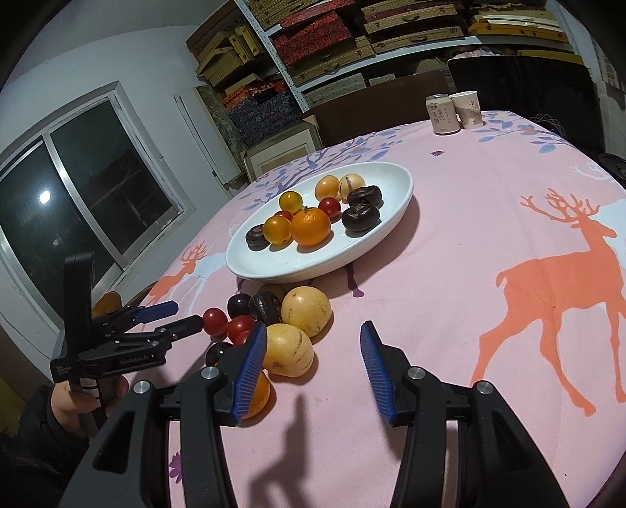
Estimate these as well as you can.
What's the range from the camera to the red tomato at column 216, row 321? Depth: 8.6 inches.
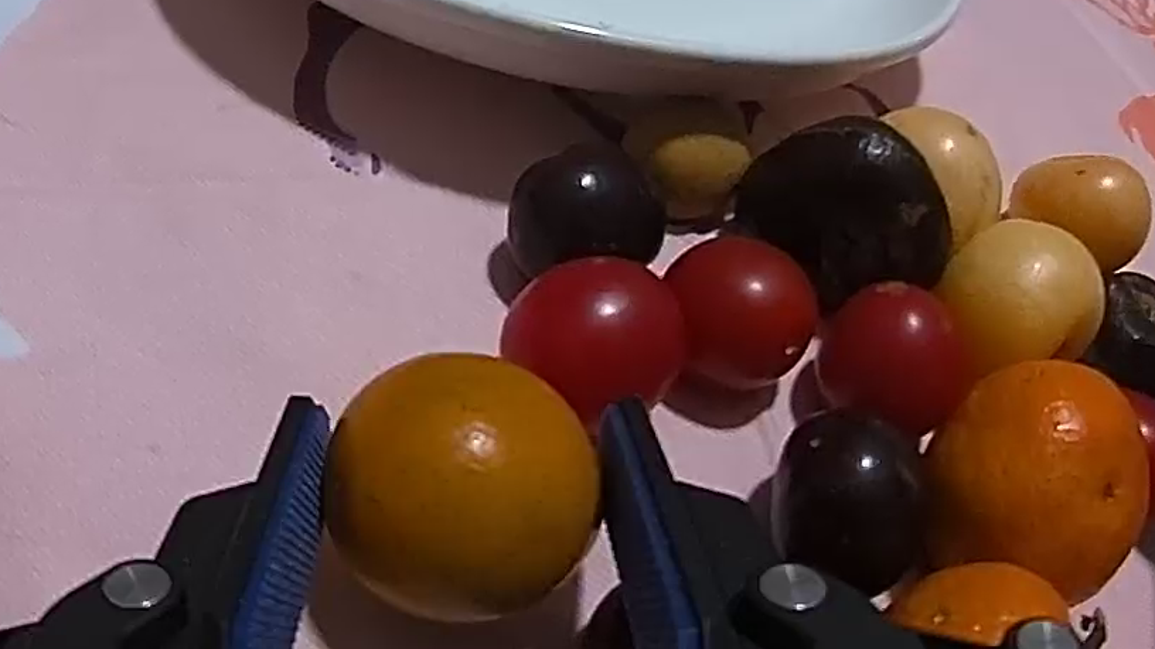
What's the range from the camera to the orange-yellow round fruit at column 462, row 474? Depth: 4.0 inches.
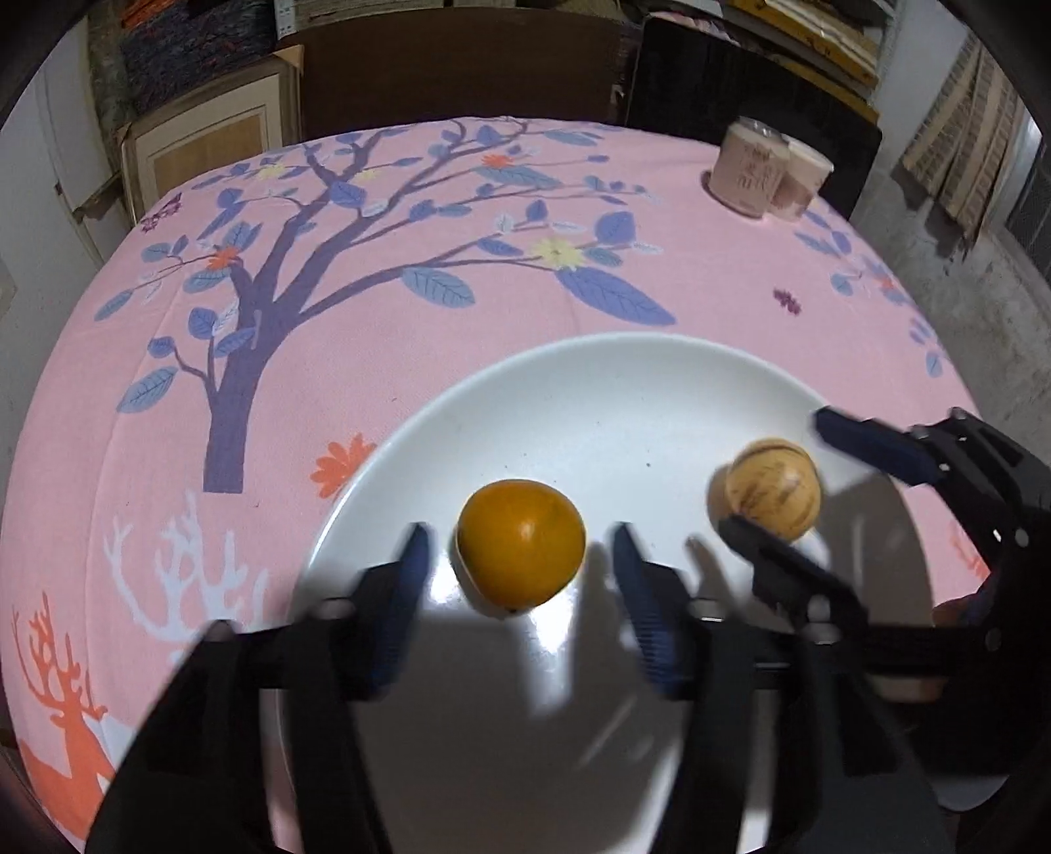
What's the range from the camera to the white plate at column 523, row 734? Depth: 4.1 inches.
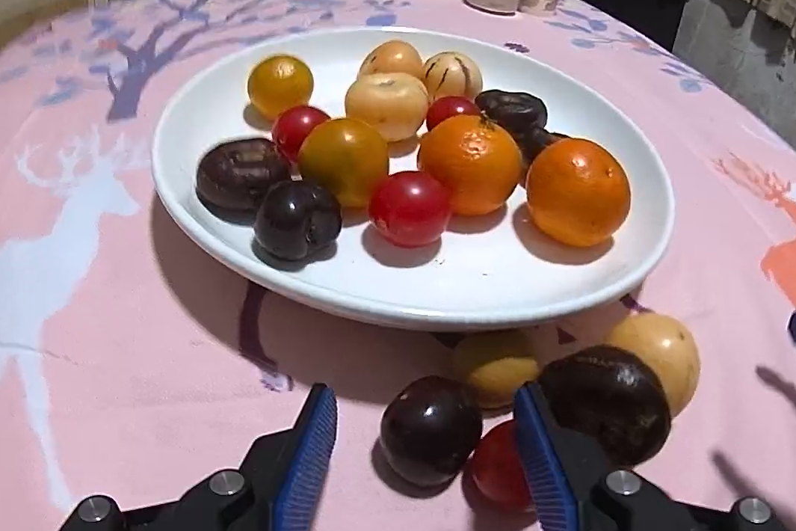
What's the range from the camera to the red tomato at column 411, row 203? Depth: 6.6 inches.
